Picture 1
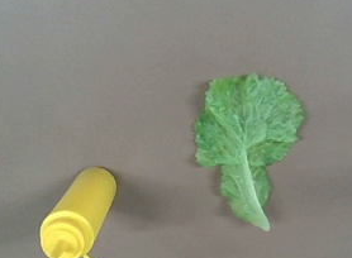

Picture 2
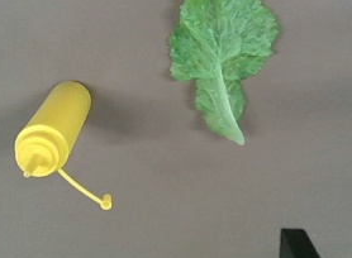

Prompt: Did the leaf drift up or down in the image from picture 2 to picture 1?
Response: down

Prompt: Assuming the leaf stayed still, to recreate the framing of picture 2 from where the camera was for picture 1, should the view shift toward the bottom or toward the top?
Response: toward the bottom

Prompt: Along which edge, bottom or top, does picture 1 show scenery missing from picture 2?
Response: top

